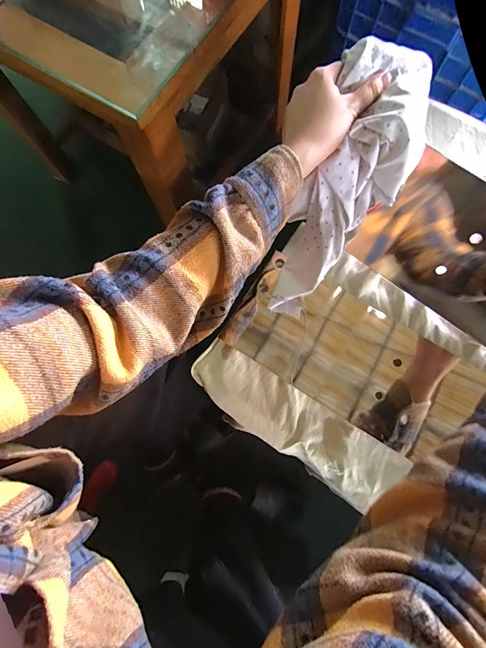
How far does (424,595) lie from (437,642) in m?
0.021

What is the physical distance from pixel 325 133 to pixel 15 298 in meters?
0.319

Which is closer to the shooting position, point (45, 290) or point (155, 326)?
point (45, 290)

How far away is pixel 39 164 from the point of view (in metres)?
0.890

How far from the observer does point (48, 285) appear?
229 mm

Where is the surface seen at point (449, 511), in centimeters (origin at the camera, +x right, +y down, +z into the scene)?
(16.1, 14.7, 23.7)

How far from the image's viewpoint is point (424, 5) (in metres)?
0.556

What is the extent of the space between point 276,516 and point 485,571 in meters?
0.529

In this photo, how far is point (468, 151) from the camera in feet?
1.595

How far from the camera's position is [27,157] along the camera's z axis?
868 millimetres

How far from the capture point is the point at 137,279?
0.272m

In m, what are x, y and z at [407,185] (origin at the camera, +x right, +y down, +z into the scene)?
(0.461, -0.388, 0.850)

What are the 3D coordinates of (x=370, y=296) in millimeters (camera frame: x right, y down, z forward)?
(185, -40, 441)

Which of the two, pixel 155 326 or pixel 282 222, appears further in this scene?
pixel 282 222

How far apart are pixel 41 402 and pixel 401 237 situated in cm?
89.4

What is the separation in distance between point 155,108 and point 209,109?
38.9 cm

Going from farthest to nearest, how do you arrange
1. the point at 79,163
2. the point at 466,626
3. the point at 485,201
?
1. the point at 79,163
2. the point at 485,201
3. the point at 466,626

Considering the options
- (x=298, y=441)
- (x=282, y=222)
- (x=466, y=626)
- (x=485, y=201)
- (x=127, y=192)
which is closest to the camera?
(x=466, y=626)

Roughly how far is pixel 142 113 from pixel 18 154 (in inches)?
28.16

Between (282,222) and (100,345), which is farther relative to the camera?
(282,222)

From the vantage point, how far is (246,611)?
0.323 m

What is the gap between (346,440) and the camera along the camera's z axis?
1.301ft

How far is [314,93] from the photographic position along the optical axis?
31.0 cm
